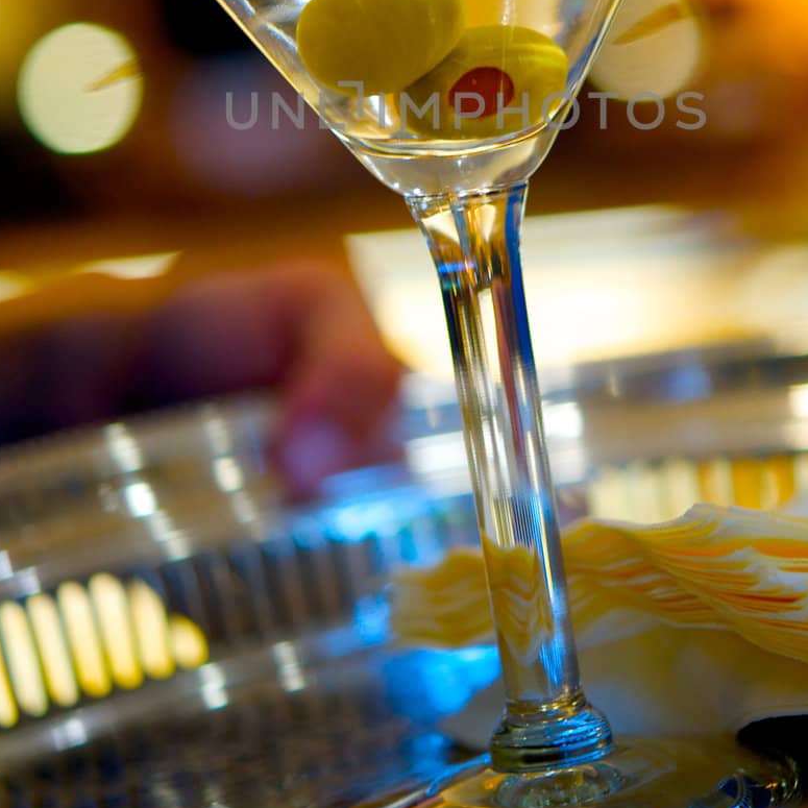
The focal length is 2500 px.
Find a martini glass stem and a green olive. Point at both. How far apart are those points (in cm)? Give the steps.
Martini glass stem: pixel (512, 480), depth ≈ 36.6 cm
Green olive: pixel (380, 27), depth ≈ 35.5 cm
Gap in the image plane ≈ 6.8 cm
Depth gap = 36.6 - 35.5 = 1.1 cm
Distance = √(gap in the image plane² + depth gap²) = √(6.8² + 1.1²) = 6.9 cm
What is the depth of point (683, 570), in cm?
36.0
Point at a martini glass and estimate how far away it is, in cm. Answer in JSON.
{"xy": [442, 43], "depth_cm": 35.8}
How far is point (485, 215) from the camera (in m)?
0.376
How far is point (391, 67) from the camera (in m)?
0.356
